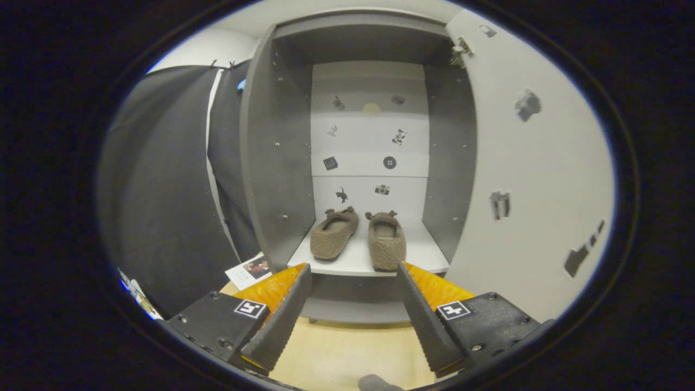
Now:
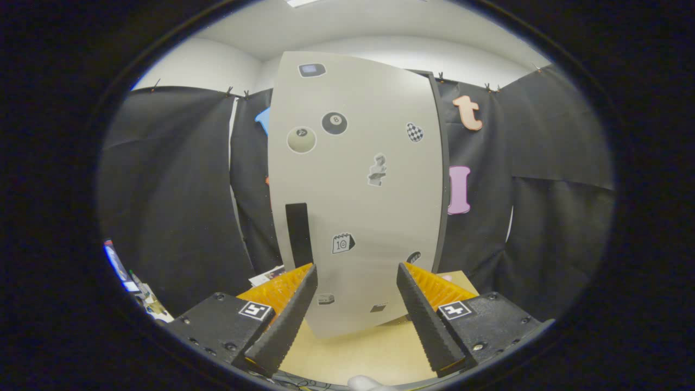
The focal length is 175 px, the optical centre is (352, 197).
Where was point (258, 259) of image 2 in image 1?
[241, 242]
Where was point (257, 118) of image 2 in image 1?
[239, 86]
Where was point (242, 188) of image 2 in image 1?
[221, 162]
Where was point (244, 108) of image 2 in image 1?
[227, 78]
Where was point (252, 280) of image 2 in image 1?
[229, 271]
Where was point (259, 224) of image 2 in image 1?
[239, 202]
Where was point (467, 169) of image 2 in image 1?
hidden
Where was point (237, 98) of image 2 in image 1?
[221, 69]
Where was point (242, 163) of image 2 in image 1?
[221, 134]
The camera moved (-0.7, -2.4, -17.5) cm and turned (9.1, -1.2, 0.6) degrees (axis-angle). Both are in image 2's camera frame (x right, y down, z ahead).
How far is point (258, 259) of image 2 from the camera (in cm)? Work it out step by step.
Same point in image 1: (241, 242)
Lens distortion: too large to triangulate
Depth ≈ 99.3 cm
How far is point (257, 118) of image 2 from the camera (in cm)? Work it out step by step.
Same point in image 1: (239, 86)
Lens distortion: too large to triangulate
Depth ≈ 93.2 cm
